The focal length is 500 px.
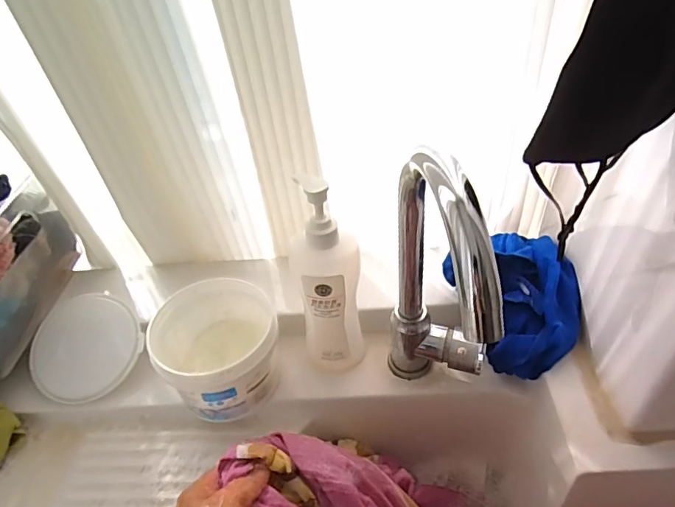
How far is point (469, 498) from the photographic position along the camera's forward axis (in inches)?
22.48

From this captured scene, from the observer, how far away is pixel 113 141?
49.9cm

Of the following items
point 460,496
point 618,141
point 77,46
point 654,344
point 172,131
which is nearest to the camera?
point 618,141

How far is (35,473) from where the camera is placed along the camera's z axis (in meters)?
0.525

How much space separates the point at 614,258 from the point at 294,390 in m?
0.347

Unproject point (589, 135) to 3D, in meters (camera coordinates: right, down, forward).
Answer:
(0.166, -0.078, 0.327)

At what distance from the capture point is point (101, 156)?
1.657 feet

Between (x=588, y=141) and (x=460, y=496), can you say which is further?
(x=460, y=496)

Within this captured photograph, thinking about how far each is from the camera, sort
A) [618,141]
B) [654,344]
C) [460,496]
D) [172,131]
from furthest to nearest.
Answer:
[460,496]
[172,131]
[654,344]
[618,141]

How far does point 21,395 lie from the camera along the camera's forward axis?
0.558 meters

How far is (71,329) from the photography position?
1.913ft

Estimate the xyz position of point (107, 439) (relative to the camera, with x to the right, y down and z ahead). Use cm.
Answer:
(-24.8, 20.1, 53.5)

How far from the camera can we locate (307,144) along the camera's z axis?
51.9 centimetres

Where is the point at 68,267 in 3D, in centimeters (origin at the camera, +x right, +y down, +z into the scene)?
(-35.7, 1.8, 65.7)

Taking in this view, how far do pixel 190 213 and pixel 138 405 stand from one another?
22.8 cm

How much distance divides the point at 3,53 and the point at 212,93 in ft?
0.684

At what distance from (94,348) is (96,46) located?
32.8 centimetres

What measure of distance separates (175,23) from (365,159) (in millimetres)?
233

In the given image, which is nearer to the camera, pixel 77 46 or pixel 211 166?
pixel 77 46

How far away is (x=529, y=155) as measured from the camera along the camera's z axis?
0.361m

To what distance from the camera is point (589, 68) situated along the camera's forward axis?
31.2 cm

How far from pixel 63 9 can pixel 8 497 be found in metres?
0.478

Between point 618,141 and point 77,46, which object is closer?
point 618,141
